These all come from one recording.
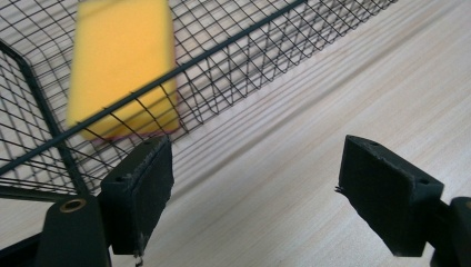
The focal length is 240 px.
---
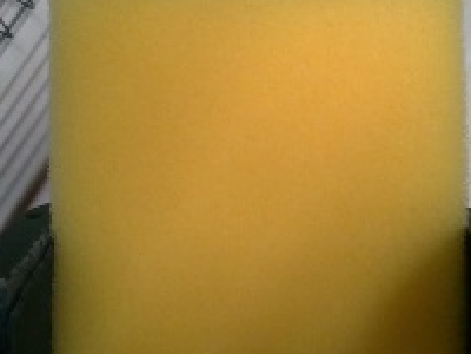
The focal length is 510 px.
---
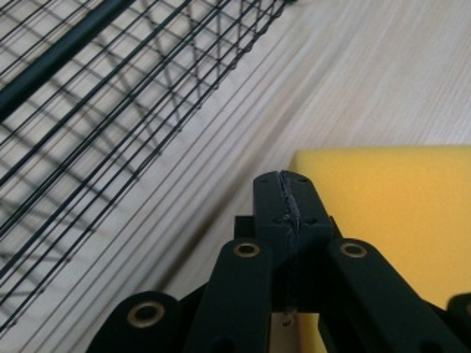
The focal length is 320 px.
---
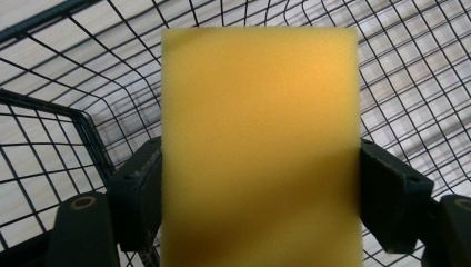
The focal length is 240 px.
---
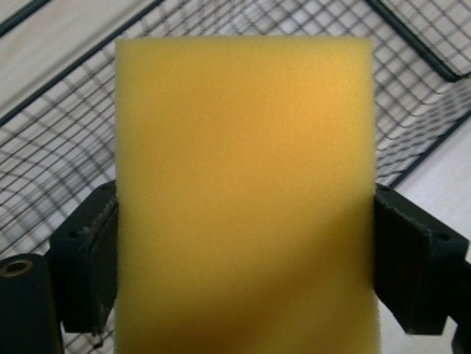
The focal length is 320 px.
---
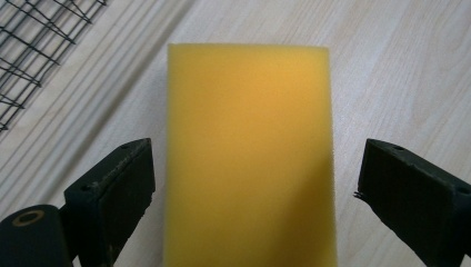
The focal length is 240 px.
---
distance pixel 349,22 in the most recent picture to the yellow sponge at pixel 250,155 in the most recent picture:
10.6cm.
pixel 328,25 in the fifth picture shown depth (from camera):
24.8cm.
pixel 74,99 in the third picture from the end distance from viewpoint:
14.3cm.
